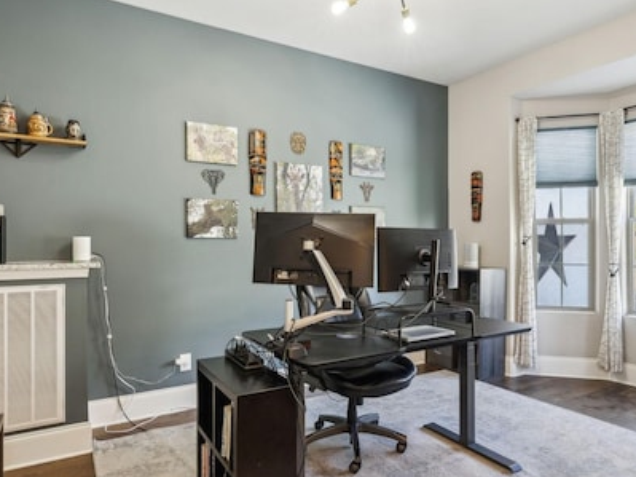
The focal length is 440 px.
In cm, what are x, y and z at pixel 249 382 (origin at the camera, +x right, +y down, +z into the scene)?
(-27, 57, 176)

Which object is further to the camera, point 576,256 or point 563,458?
point 576,256

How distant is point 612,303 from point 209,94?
390 centimetres

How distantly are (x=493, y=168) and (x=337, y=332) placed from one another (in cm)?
287

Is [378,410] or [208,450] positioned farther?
[378,410]

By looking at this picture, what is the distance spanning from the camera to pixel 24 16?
2.96 metres

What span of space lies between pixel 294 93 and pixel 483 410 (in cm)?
302

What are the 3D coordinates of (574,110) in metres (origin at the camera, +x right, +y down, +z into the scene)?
(2.46, -1.22, 4.15)

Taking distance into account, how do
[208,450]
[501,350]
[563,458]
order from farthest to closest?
[501,350] > [563,458] > [208,450]

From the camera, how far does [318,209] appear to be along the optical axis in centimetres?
400

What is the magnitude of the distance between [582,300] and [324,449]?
2.99m

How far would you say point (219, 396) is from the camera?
1.96m

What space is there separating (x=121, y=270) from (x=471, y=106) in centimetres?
370

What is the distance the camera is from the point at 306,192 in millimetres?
3961

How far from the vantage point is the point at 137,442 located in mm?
2788

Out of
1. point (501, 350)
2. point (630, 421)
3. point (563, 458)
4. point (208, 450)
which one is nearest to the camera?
point (208, 450)

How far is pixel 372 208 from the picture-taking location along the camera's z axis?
4.37 metres

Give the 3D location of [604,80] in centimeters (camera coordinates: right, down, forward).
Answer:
(247, -135, 372)

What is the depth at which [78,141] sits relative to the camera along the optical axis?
9.73 feet

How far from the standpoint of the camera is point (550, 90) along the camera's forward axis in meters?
4.01

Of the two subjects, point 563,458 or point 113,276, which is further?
point 113,276

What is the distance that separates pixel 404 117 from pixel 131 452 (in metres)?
3.77

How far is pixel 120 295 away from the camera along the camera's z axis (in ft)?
10.4
